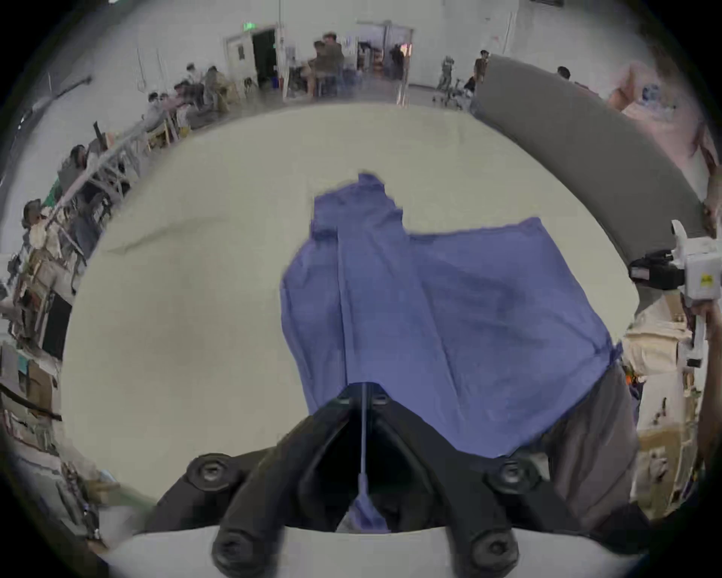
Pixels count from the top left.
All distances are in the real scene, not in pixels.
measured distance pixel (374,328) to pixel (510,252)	30.5 cm
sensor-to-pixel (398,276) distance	31.8 cm
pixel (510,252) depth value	34.8 cm
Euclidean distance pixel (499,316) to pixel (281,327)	31.8 cm
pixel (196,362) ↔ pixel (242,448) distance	13.4 cm
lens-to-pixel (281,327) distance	26.9 cm
